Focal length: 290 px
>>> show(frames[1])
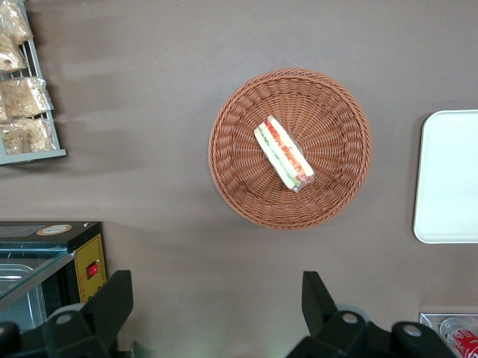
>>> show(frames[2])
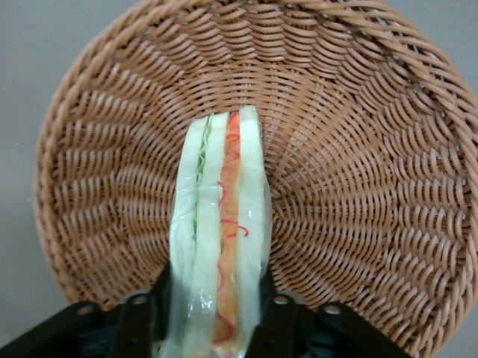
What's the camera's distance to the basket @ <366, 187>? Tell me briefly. The scene depth at the basket @ <366, 187> is 208 millimeters.
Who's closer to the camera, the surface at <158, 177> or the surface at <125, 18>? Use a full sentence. Looking at the surface at <158, 177> and the surface at <125, 18>, what sits nearer the lens is the surface at <125, 18>.
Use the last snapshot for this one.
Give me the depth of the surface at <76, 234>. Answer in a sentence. The distance between the camera and the surface at <76, 234> comes out to 217 millimeters.
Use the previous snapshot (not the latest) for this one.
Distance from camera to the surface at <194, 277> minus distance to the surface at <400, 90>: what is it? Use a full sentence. The surface at <194, 277> is farther from the camera than the surface at <400, 90> by 100 millimeters.
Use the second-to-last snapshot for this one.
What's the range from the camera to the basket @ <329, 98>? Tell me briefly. The scene depth at the basket @ <329, 98> is 522 millimeters.
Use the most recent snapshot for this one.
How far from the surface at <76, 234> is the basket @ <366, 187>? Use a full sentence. The actual distance between the basket @ <366, 187> and the surface at <76, 234> is close to 217 millimeters.
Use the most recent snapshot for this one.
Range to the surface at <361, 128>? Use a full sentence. From the lens, the surface at <361, 128> is about 204 millimeters away.
